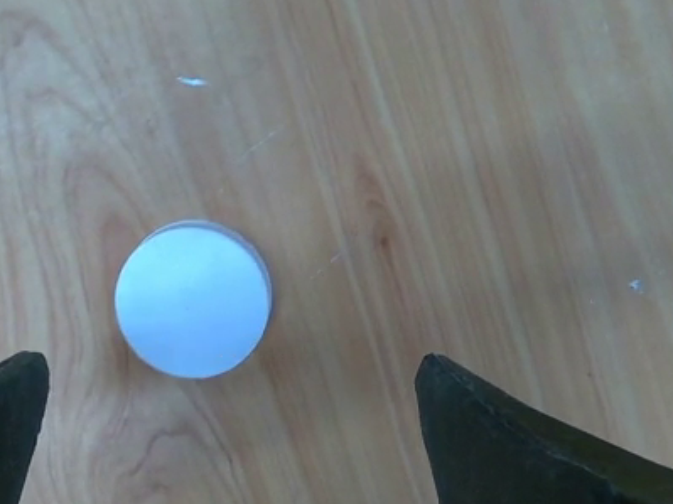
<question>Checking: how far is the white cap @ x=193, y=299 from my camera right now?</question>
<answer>Somewhere near 160 millimetres.</answer>
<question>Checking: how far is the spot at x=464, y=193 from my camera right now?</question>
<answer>Somewhere near 172 millimetres.</answer>
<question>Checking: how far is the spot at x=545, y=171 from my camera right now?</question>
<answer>Somewhere near 173 millimetres.</answer>
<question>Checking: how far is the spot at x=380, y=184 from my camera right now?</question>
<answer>Somewhere near 170 millimetres.</answer>
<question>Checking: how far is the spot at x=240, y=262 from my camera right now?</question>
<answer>Somewhere near 159 millimetres.</answer>
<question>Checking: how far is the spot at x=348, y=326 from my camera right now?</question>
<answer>Somewhere near 175 millimetres.</answer>
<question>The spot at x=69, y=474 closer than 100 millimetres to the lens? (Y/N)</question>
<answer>N</answer>
